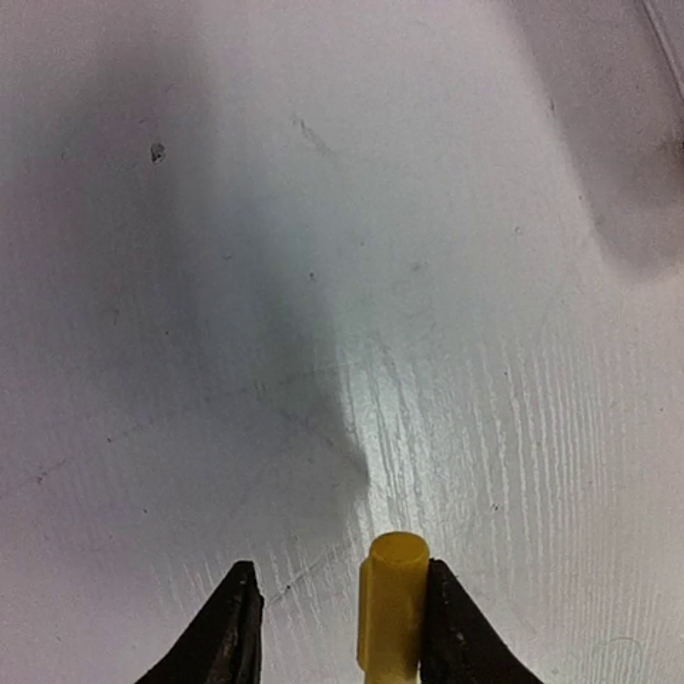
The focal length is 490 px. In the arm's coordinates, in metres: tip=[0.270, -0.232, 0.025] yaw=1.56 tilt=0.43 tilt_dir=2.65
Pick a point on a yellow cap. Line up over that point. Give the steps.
Yellow cap: at (395, 597)
Going straight down, the gripper lands at: (346, 578)
Gap right in the picture ≈ 0.006 m
Gap up in the picture ≈ 0.005 m (measured parallel to the ground, though from here the point appears below the landing spot)
Picture right, in the arm's axes = (cos(yaw), sin(yaw)) = (cos(1.56), sin(1.56)) = (0.011, 1.000)
Picture up, in the arm's axes = (-sin(yaw), cos(yaw)) = (-1.000, 0.011)
Move = gap right · picture right + gap up · picture up = 0.006 · (0.011, 1.000) + 0.005 · (-1.000, 0.011) = (-0.005, 0.006) m
Target = tip + move = (0.270, -0.232) + (-0.005, 0.006) = (0.265, -0.226) m
Distance to move = √((-0.005)² + 0.006²) = 0.008 m
Lined up already (within 0.02 m)? 0.008 < 0.02, so yes
